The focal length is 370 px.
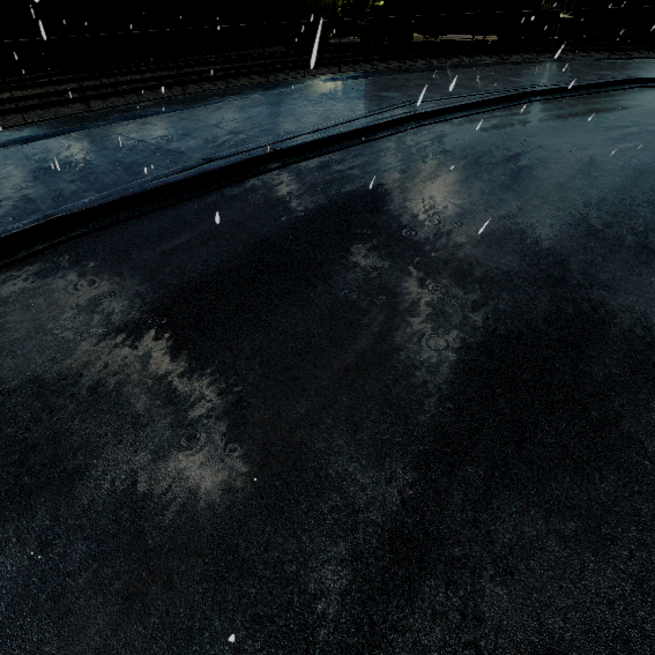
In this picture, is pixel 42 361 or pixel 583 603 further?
pixel 42 361

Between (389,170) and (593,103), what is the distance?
9.92 meters

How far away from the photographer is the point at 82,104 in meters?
13.1

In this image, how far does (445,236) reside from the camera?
5961 mm

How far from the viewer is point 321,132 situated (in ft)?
32.1

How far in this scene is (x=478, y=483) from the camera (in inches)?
118

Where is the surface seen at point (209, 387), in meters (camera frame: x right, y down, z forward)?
(-1.20, 0.61, 3.81)

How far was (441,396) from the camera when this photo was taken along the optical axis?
363cm

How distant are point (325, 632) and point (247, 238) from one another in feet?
17.1

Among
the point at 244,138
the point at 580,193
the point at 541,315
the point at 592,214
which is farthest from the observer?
the point at 244,138

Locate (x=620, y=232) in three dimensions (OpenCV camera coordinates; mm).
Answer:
(4738, -1534, 5885)

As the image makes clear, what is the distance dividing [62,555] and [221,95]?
16.5m

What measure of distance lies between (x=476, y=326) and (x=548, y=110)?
38.9ft

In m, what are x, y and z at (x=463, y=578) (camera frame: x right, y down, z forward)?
(0.92, 1.69, 2.54)

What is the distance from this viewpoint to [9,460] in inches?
129

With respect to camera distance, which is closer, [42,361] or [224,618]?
[224,618]

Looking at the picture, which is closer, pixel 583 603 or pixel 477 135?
pixel 583 603

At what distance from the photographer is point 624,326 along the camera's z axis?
4285 mm

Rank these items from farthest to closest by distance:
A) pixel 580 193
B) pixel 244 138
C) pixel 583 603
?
pixel 244 138, pixel 580 193, pixel 583 603

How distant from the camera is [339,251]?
5710 mm

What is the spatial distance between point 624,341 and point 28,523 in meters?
5.89

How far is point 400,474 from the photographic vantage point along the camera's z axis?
10.1 ft

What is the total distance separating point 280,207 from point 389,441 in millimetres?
5124
